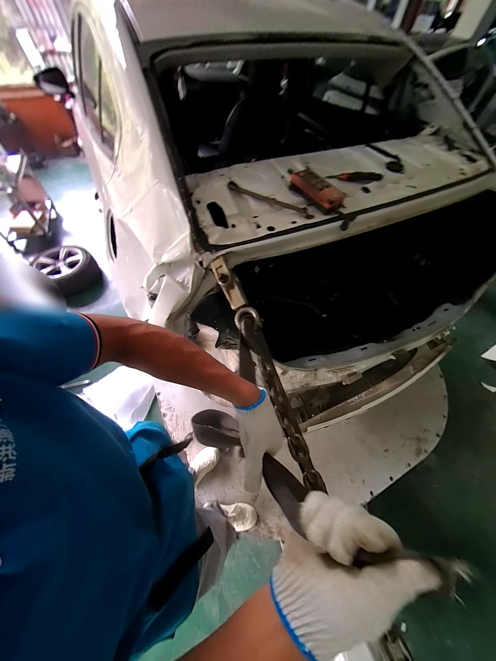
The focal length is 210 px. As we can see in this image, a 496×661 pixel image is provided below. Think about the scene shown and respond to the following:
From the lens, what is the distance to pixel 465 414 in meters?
1.931

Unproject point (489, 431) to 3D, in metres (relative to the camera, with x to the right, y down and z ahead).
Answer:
(2.004, 0.841, 1.772)

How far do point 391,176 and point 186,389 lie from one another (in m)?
1.487

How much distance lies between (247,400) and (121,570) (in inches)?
9.15

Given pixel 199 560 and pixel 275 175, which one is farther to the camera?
pixel 275 175

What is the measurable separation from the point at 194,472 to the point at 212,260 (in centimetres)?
102.9

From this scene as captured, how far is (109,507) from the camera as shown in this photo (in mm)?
247

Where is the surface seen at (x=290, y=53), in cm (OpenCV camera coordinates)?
(14.0, -92.1, 71.0)

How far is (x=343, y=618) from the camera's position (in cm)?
18.1

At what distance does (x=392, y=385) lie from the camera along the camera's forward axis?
3.131 feet

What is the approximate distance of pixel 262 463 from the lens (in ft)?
1.119

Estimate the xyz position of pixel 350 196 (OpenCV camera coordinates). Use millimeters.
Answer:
(322, -423, 674)

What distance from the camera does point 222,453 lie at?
1.229 meters

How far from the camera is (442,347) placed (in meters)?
1.049

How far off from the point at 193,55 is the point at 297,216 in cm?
54.3

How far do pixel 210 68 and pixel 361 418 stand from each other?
2746 mm

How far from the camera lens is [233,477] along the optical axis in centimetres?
118.4

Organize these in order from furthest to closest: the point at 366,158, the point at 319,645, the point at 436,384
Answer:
the point at 436,384, the point at 366,158, the point at 319,645

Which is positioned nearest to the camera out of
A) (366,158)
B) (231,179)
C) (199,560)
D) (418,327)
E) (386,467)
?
(199,560)

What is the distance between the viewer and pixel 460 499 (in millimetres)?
1554

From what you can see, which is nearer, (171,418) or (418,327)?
(418,327)

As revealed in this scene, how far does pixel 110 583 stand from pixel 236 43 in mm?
1154

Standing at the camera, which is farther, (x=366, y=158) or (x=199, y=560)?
(x=366, y=158)
